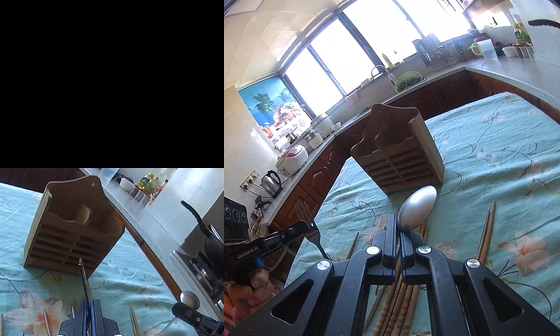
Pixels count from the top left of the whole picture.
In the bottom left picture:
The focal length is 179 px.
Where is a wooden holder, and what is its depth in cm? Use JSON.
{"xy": [72, 235], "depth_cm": 30.0}
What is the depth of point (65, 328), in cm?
8.9
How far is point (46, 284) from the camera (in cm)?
32.3
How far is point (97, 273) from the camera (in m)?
0.433
